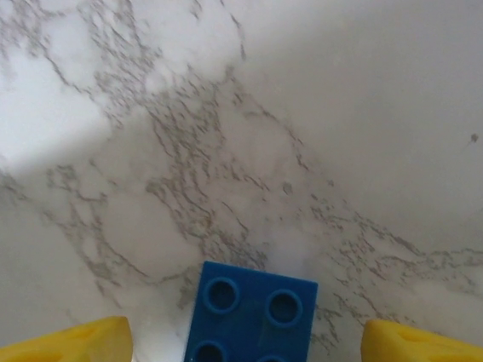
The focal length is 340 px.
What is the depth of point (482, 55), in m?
0.111
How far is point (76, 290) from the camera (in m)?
0.116
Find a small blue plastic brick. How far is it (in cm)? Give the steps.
Pixel: (246, 353)
Edges: (189, 334), (307, 354)
Size in the image = sqrt((307 - 189)^2 + (354 - 334)^2) = 120 px
Real size: about 3.0 cm
Depth = focal length * real size / size in the image = 340 * 3.0 / 120 = 8.5 cm
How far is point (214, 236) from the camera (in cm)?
11.3
